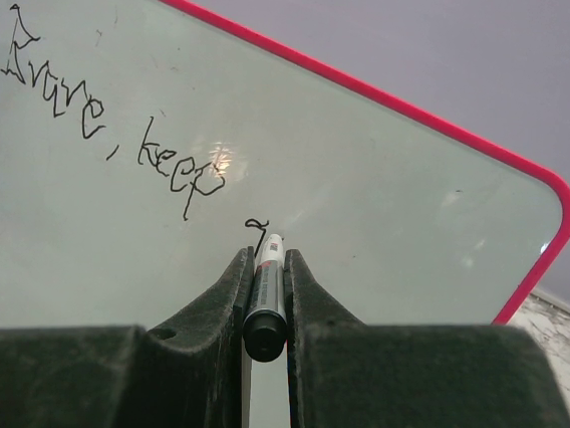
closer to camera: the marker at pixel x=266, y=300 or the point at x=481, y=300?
The marker at pixel x=266, y=300
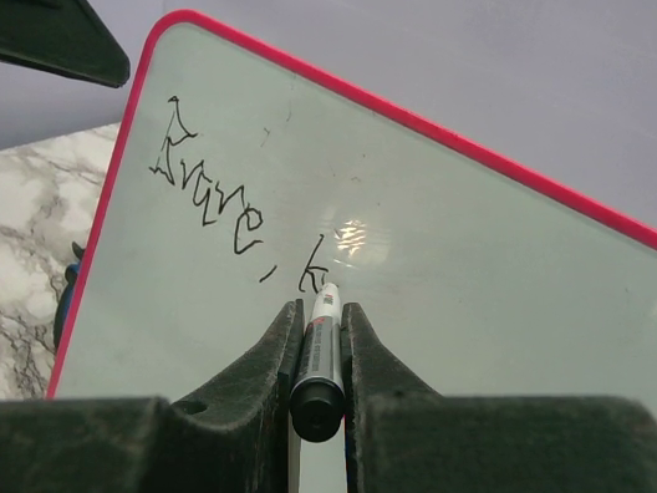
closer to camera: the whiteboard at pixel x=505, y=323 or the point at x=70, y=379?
The whiteboard at pixel x=505, y=323
